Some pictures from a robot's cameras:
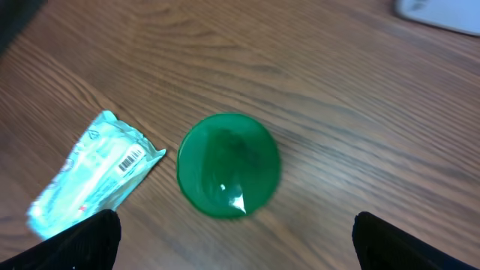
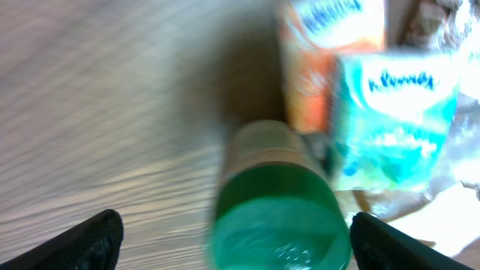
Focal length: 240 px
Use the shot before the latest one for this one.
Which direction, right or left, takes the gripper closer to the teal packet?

Left

